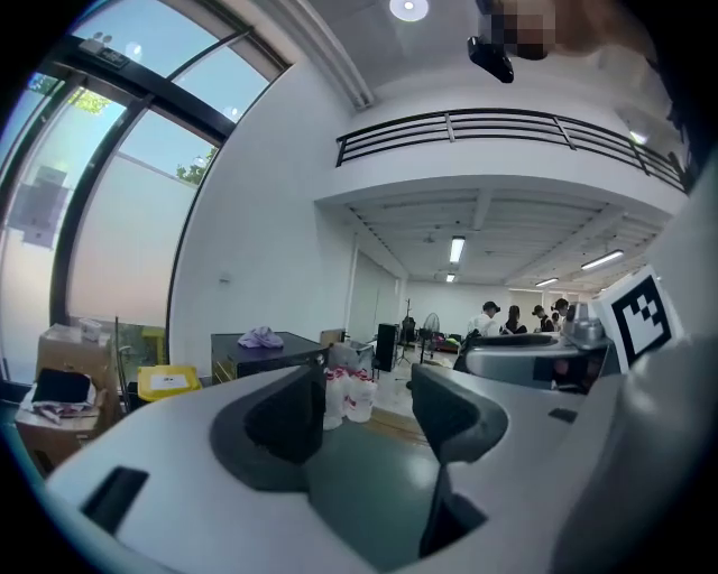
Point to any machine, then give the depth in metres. (264,353), 0.73 meters
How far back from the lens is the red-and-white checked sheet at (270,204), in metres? There isn't a red-and-white checked sheet in this view.
